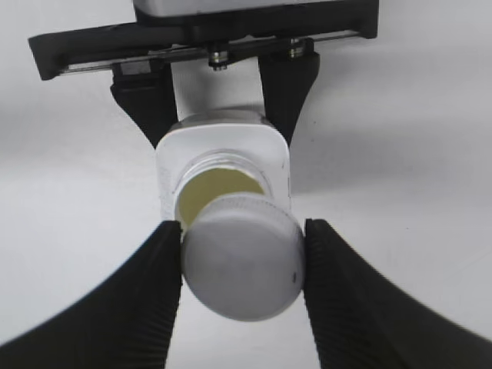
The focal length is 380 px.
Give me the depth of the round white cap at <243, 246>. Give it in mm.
Roughly 107 mm from the viewpoint.
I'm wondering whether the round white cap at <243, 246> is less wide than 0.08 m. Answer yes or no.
yes
